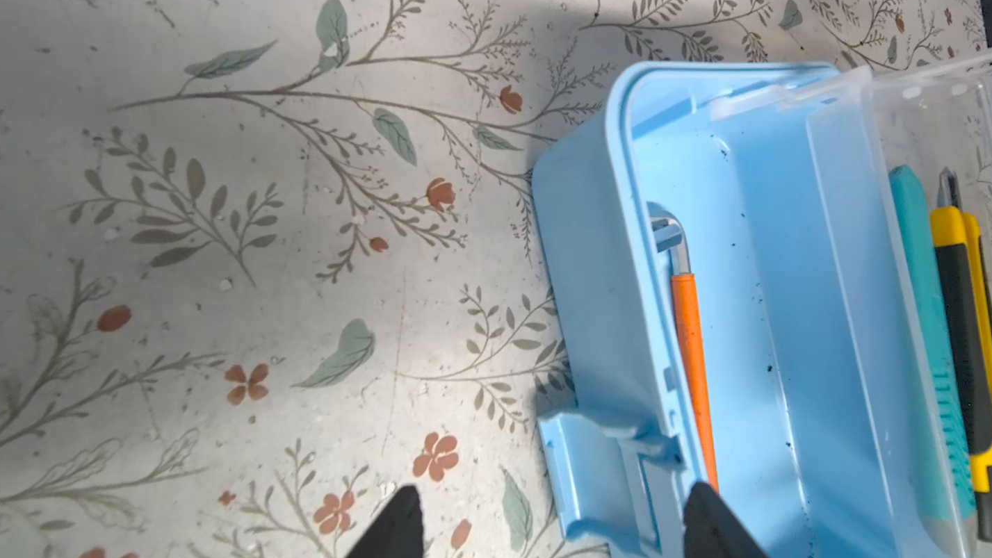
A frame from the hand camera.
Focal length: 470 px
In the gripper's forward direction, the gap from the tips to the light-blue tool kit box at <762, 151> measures 192 mm.
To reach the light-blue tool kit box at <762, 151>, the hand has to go right.
